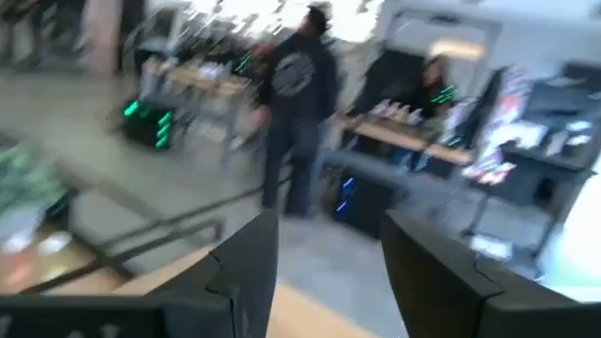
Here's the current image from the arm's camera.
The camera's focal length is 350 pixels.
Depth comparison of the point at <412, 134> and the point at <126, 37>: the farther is the point at <126, 37>.
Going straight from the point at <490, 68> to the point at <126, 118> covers 4.05 meters.
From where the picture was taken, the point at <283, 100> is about 2.31 meters away.
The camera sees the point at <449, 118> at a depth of 3.19 meters.
